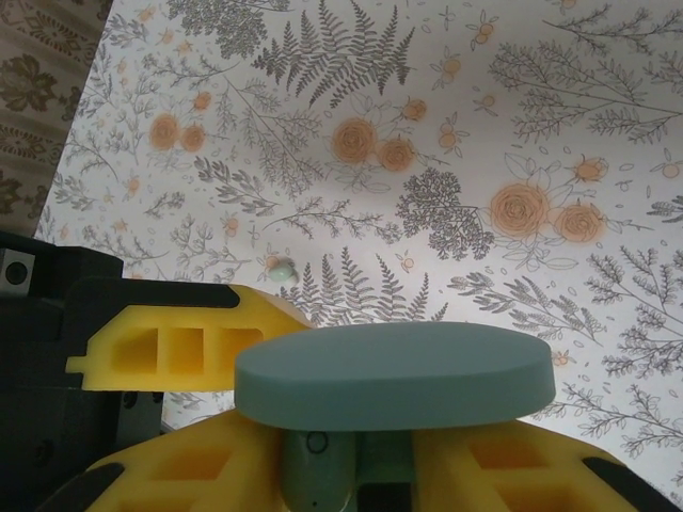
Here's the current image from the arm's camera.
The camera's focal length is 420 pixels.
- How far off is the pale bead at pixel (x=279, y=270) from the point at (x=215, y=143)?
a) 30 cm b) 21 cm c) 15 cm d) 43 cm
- c)
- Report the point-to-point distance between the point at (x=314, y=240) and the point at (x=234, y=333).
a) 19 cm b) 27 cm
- b)
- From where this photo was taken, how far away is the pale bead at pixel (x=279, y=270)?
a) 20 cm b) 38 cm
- b)
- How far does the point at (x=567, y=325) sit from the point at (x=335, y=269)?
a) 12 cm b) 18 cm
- b)
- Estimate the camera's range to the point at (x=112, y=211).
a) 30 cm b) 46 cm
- b)
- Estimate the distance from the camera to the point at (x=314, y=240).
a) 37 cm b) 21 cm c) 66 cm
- a)
